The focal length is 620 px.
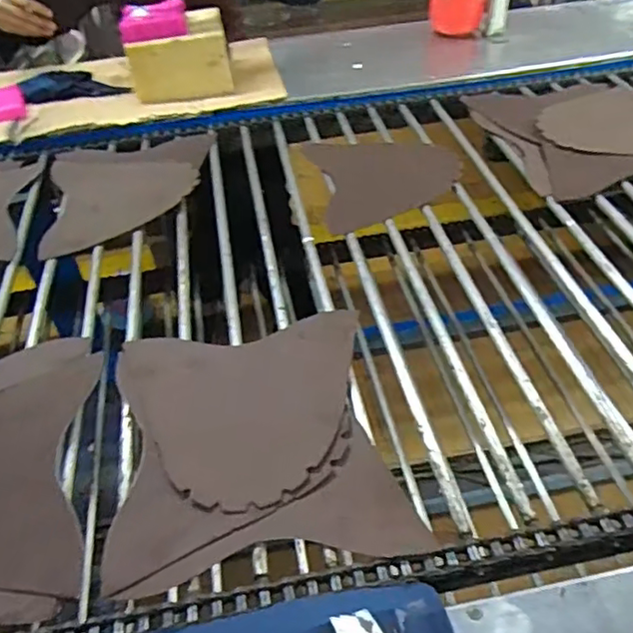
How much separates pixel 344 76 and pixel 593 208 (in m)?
0.565

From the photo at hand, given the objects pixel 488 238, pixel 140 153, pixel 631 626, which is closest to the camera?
pixel 631 626

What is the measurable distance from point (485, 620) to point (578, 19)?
4.181 feet

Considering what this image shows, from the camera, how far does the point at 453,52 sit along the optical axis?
1.245 metres

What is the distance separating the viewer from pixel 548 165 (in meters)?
0.903

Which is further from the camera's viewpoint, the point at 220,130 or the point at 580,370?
the point at 220,130

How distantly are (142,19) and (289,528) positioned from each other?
91.3cm

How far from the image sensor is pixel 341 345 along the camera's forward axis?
678 millimetres

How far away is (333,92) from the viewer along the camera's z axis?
115.0 centimetres

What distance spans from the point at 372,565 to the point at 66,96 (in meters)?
1.007

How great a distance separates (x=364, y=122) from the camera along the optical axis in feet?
3.454

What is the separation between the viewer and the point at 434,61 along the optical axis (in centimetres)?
123.0

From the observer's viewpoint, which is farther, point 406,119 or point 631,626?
point 406,119

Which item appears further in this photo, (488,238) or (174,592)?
(488,238)

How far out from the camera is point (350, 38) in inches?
51.26

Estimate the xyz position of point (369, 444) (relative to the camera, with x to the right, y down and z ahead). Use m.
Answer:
(0.050, 0.120, 0.579)

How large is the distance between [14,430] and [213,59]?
2.367 ft

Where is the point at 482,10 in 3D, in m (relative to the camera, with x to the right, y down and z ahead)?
(0.331, -0.610, 1.222)

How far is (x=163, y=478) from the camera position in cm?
56.1

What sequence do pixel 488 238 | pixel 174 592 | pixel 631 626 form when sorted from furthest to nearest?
pixel 488 238 > pixel 174 592 > pixel 631 626

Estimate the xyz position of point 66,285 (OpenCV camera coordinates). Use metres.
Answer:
(-0.331, -0.042, 0.813)

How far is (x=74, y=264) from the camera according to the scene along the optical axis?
83.3 cm

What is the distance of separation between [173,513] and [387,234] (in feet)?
1.507
